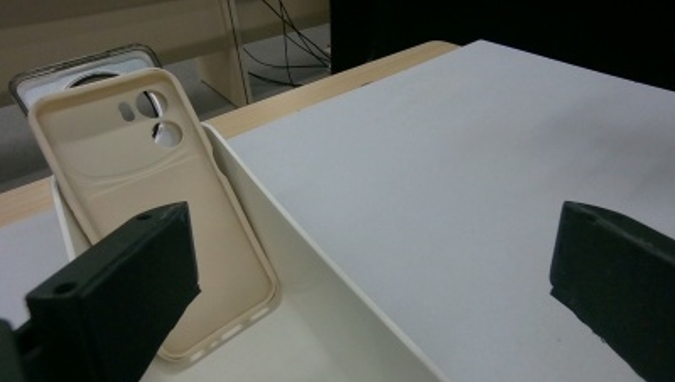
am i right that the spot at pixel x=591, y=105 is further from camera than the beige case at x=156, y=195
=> yes
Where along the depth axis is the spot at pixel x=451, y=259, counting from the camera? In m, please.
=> It's 0.278 m away.
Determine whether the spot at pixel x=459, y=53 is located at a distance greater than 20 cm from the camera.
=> yes
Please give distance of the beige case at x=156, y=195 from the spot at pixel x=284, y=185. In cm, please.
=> Roughly 13.9 cm.
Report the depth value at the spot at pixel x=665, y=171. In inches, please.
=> The depth is 13.8 in.
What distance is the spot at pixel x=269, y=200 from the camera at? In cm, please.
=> It's 19.3 cm away.
